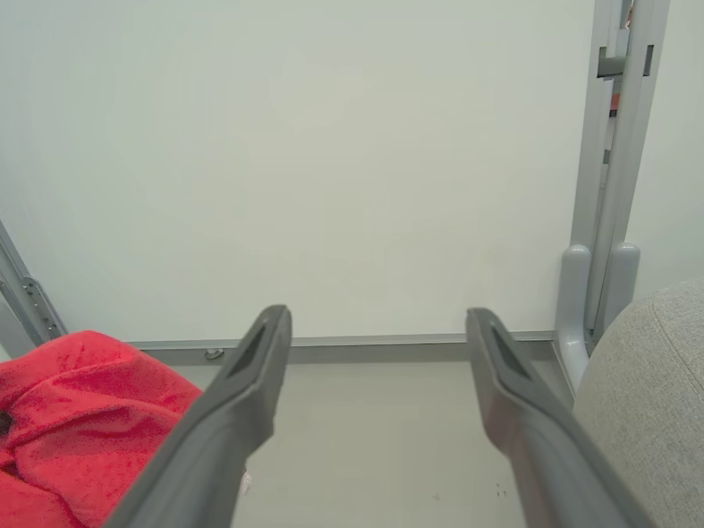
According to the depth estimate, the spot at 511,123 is twenty-two inches from the camera.
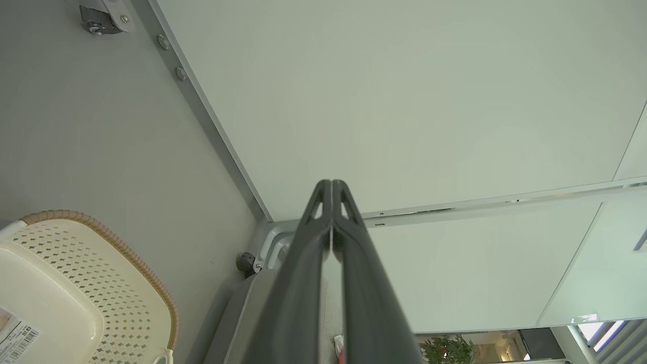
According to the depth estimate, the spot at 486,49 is twenty inches from the camera.
